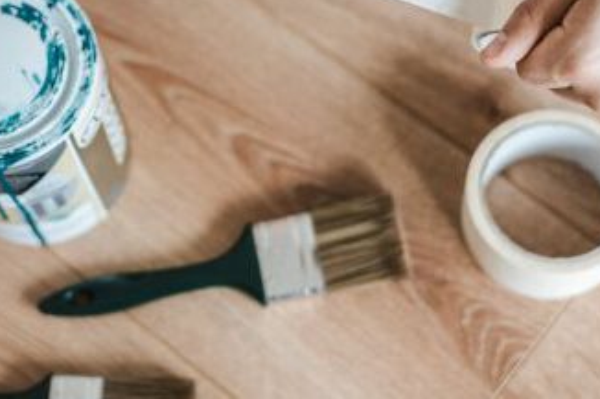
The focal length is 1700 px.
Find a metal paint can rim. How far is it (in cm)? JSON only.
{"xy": [30, 113], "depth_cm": 84.9}
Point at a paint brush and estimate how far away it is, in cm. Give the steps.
Location: (264, 262)
Edge pixels: (39, 306), (396, 232)
Size in pixels = √((396 − 39)² + (306 − 232)²) = 365 px
Real size ≈ 20.0 cm
Distance = focal length × real size / size in pixels = 1700 × 20.0 / 365 = 93.2 cm
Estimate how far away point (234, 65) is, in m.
1.001
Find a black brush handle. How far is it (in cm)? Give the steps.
Location: (159, 284)
Edge pixels: (39, 307), (256, 263)
Size in pixels = √((256 − 39)² + (307 − 263)²) = 221 px
Real size ≈ 12.2 cm
Distance = focal length × real size / size in pixels = 1700 × 12.2 / 221 = 93.8 cm
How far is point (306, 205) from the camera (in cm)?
96.4
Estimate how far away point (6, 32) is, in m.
0.866
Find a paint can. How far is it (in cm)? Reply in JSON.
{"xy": [10, 105], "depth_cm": 85.1}
